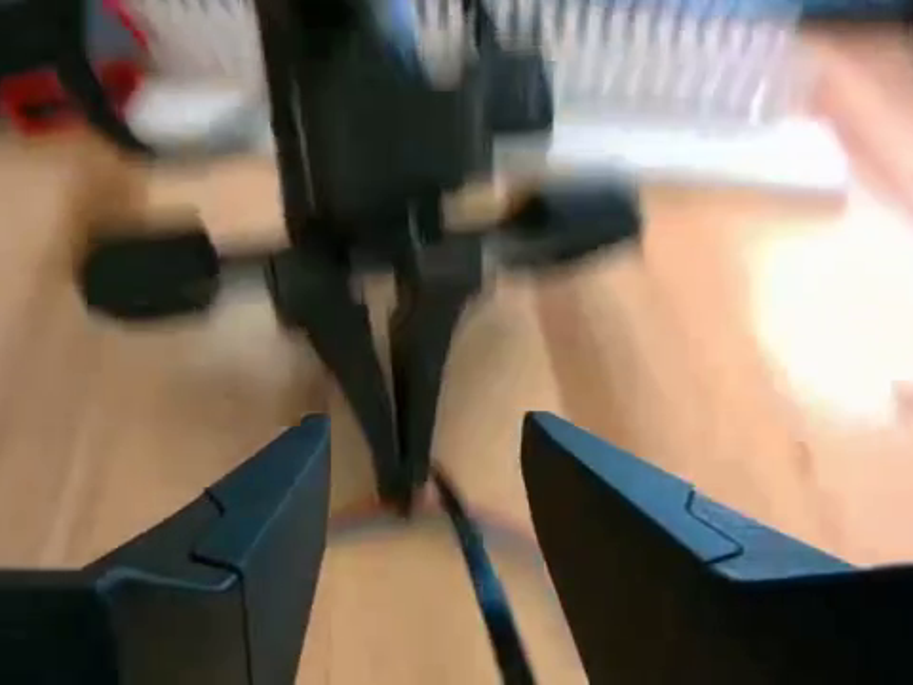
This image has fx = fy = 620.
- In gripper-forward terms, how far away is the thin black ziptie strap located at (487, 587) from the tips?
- approx. 0.075 m
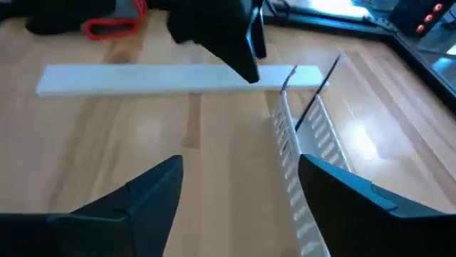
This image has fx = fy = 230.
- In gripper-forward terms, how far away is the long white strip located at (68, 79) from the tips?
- approx. 0.191 m
